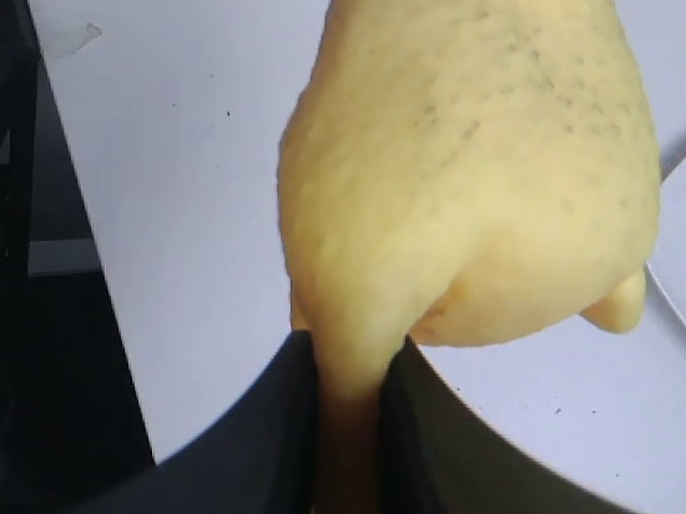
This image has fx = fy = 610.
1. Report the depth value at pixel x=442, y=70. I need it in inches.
4in
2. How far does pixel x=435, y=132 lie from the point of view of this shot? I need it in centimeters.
11cm
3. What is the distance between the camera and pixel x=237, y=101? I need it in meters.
0.43m
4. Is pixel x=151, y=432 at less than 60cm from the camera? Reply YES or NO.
YES
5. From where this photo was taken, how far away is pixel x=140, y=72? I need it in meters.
0.43m
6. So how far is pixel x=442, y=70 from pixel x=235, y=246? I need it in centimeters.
32cm
